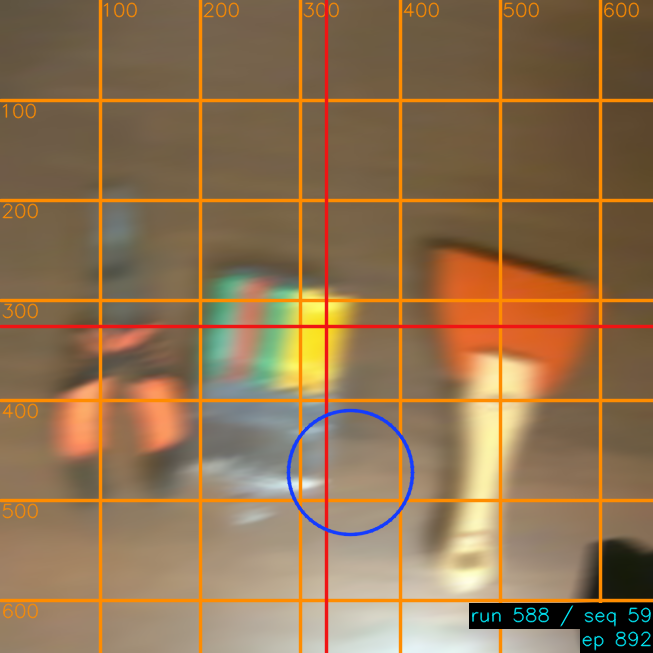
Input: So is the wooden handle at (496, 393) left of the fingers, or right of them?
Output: right
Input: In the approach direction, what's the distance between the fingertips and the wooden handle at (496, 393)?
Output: 24.5 cm
